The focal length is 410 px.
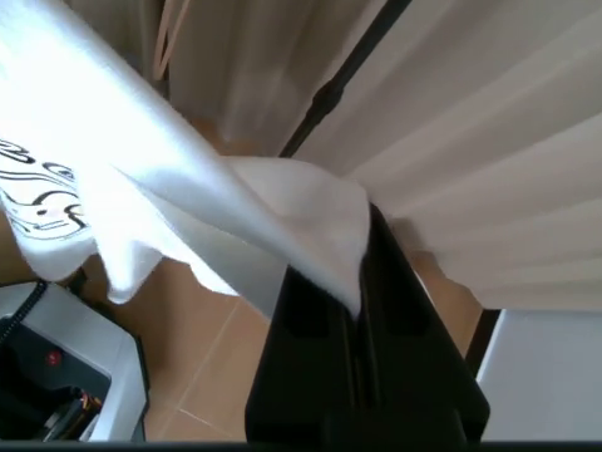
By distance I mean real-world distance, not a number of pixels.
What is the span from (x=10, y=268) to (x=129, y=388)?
51.4 cm

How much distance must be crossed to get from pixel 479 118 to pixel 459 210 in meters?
0.365

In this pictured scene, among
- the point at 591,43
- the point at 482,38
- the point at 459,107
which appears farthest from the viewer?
the point at 459,107

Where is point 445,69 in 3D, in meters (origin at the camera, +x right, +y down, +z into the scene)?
(0.250, -0.268, 0.696)

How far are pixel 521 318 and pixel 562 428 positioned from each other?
0.405 meters

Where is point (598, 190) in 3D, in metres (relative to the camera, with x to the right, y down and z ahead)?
(0.556, -0.067, 0.743)

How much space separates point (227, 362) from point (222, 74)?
2.743ft

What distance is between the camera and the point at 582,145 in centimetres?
65.7

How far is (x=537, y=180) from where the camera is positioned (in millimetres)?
806

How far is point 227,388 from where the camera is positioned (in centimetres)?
124.0

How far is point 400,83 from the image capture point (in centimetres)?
82.2

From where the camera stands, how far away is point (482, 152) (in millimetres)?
817

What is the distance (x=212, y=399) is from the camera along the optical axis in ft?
4.001

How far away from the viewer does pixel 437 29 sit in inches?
27.08

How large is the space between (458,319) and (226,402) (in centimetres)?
88.0

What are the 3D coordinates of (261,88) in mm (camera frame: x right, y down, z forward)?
(-100, -358, 1074)

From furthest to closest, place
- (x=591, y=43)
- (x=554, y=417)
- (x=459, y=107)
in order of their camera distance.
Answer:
(x=554, y=417)
(x=459, y=107)
(x=591, y=43)

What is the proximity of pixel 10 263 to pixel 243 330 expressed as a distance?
676 mm

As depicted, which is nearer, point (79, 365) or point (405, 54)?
point (405, 54)

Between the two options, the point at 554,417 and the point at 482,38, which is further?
the point at 554,417

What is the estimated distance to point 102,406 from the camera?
939 millimetres

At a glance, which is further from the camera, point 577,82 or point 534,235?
point 534,235

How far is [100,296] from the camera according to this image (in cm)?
118.6
